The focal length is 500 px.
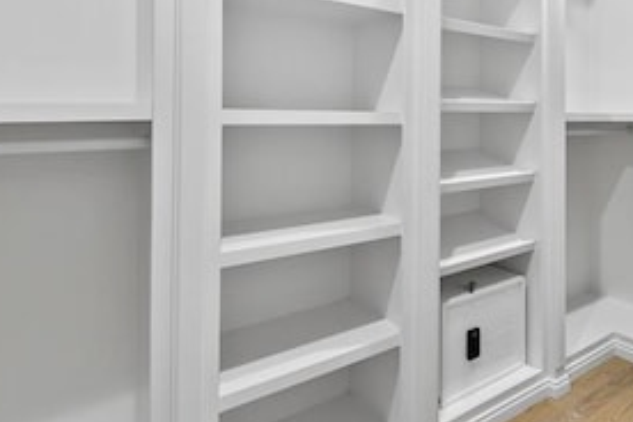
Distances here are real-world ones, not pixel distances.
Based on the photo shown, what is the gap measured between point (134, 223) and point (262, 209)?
396mm

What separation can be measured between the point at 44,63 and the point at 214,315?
0.72 m

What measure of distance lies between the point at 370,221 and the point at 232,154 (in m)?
0.49

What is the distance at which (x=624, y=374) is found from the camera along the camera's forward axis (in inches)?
86.0

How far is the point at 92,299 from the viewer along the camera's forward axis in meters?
1.54

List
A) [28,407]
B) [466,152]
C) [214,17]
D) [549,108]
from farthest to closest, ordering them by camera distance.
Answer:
[466,152], [549,108], [28,407], [214,17]

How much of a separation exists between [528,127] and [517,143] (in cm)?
9

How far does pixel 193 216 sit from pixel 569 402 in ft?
5.55

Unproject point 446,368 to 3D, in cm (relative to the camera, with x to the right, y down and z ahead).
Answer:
(50, 55, 189)

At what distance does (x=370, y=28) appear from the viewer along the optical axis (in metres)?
1.70

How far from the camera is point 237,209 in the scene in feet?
5.81

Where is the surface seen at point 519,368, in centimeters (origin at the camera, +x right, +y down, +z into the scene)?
(86, 63, 207)

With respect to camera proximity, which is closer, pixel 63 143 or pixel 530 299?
pixel 63 143

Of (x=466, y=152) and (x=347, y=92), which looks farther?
(x=466, y=152)

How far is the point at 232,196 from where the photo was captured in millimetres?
1754

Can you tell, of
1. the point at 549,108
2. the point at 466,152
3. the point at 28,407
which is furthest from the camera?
the point at 466,152

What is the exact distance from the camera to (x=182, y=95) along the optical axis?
1.25 meters

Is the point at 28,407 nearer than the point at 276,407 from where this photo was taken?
Yes

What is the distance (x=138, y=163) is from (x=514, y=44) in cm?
144

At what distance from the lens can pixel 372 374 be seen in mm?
1889

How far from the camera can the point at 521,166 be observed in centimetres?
194

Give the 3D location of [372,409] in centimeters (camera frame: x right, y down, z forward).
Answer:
(24, 66, 191)

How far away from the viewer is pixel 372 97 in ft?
5.61
